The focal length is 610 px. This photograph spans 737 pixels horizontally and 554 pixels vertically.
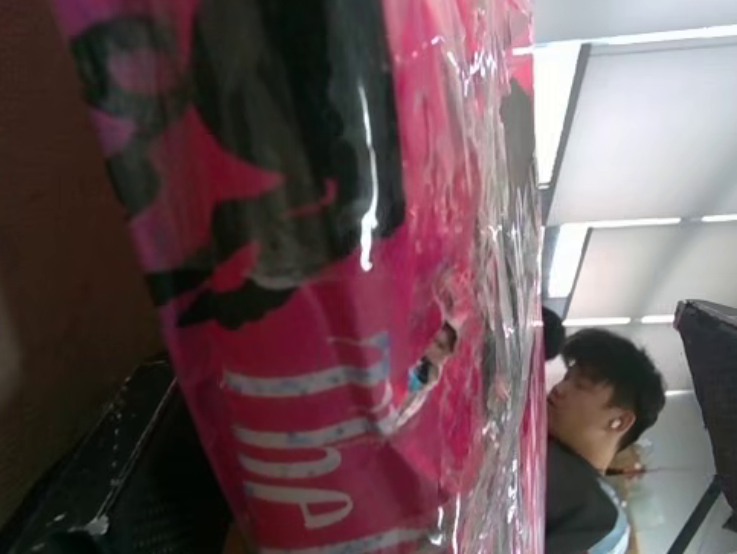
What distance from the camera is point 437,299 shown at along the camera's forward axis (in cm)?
6.3

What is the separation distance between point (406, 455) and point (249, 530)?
0.058 feet

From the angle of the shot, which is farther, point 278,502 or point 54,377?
point 54,377

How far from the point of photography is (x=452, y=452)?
0.212 feet

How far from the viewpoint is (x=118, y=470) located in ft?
0.20

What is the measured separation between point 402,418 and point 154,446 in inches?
1.09

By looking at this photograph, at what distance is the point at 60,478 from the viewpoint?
0.205ft

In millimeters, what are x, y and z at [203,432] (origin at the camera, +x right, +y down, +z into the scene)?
(-16, 15, 58)

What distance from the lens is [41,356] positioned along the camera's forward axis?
3.05 inches

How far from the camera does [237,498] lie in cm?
5.9

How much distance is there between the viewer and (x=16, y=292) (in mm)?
75

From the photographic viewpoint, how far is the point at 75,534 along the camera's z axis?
0.188ft

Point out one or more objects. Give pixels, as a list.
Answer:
- person (597, 411)
- book (336, 289)

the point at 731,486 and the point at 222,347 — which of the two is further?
the point at 731,486

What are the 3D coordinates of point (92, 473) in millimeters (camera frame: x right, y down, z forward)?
(-28, 20, 62)

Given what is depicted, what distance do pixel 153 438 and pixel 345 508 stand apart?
2.3 centimetres

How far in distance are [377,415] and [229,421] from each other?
14 mm
